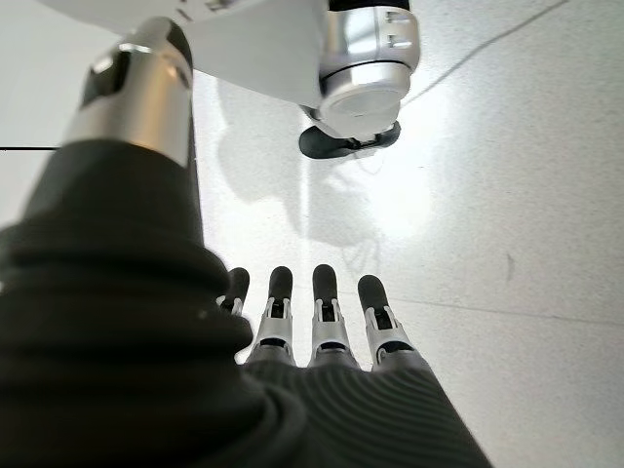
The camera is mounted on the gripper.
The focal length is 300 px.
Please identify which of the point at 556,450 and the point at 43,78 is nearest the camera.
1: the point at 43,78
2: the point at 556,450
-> 1
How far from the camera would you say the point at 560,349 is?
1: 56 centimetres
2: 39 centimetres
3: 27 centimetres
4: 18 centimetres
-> 1
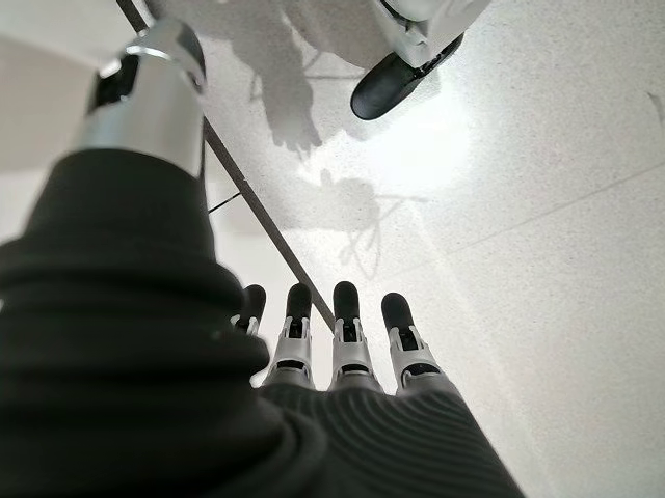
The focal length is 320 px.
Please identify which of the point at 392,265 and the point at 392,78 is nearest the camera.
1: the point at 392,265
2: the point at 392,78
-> 2
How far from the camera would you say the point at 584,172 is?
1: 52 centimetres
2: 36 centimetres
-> 1
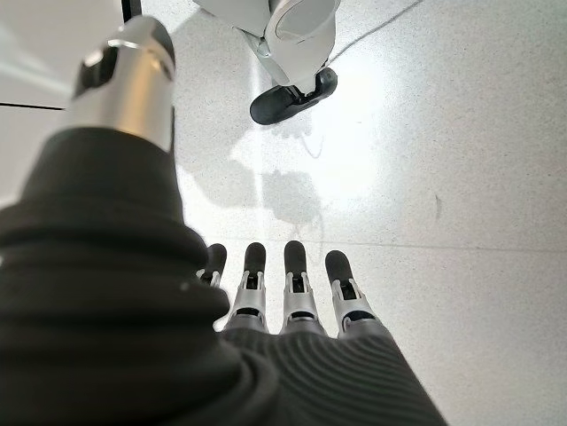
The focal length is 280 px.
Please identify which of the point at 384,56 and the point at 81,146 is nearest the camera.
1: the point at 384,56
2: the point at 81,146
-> 2
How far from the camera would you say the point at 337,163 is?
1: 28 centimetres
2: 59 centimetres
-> 2
